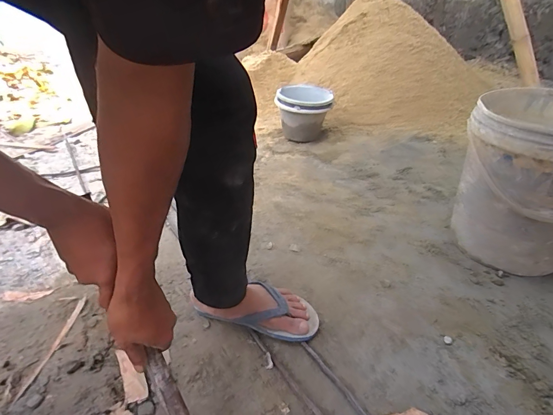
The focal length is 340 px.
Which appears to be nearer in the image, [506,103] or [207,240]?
[207,240]

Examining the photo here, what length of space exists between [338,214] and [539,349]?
0.552m

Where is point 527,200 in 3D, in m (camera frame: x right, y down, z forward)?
(0.532, -0.014, 0.721)

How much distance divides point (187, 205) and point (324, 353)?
1.254ft

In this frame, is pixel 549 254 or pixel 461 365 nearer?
pixel 461 365

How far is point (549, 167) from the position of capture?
0.654 m

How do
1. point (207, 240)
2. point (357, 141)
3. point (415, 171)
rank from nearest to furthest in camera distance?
point (207, 240) → point (415, 171) → point (357, 141)

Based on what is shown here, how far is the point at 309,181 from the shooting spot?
1.258m

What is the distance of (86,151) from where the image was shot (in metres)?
1.505

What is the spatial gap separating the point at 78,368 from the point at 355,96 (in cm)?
154.6

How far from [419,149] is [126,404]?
1.318 metres

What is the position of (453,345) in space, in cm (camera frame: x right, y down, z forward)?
(34.0, 26.6, 65.4)

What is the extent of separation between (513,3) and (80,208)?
1949 mm

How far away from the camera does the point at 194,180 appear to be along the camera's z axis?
1.534 feet

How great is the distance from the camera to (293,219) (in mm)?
1032

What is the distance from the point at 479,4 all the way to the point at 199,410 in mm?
2824

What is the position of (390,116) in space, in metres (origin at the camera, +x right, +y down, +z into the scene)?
(0.526, -0.417, 1.568)

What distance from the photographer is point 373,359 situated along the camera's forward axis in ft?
2.079

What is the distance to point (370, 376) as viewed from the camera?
606 mm

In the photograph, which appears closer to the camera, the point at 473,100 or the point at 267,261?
the point at 267,261

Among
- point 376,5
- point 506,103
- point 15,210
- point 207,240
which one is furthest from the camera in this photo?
point 376,5

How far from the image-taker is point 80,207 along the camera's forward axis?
0.377 metres

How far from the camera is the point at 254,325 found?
0.675 metres
